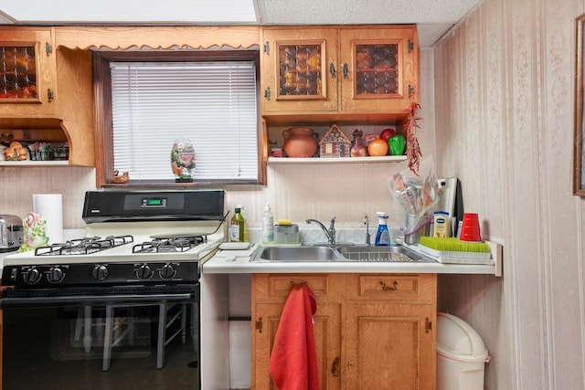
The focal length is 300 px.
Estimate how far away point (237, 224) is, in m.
1.925
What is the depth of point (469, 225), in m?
1.526
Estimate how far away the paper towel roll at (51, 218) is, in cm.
188.7
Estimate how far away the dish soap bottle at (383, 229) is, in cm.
192.7
